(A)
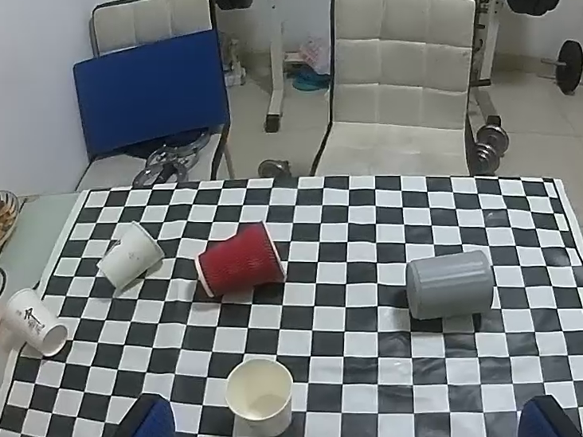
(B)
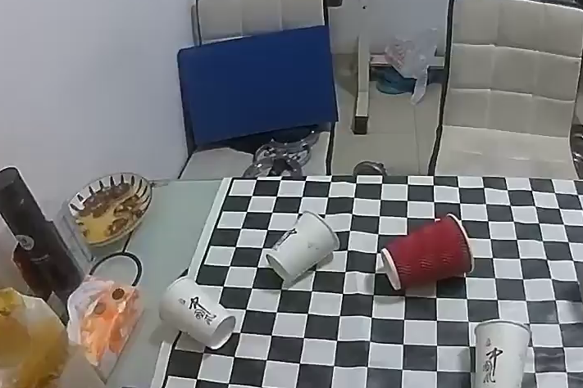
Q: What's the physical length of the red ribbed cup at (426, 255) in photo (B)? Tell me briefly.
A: Around 12.4 centimetres, longest side.
